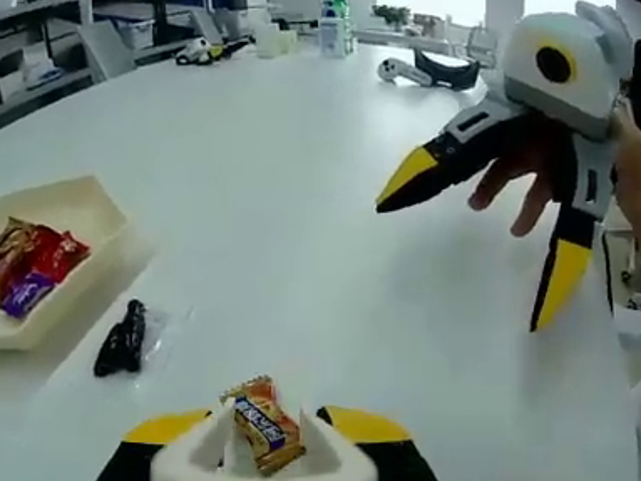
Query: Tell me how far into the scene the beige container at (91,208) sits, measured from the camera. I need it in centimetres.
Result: About 26.6 cm from the camera.
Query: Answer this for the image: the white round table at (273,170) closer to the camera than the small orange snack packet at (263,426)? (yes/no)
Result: no
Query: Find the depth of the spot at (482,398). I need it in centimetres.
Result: Close to 16.4 cm.
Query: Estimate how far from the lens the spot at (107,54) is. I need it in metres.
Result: 1.257 m or so.
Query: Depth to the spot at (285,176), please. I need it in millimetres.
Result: Close to 343 mm.
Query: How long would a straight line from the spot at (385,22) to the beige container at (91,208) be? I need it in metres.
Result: I get 3.719 m.
